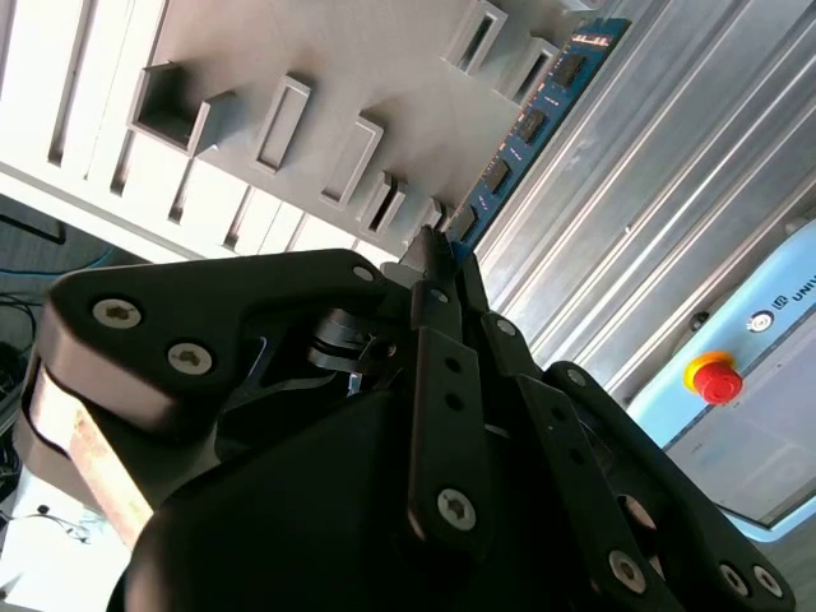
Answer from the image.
To fit around the red stop button, the fingers should spread 2.9 centimetres.
In this image, the depth of the red stop button is roughly 34.6 centimetres.
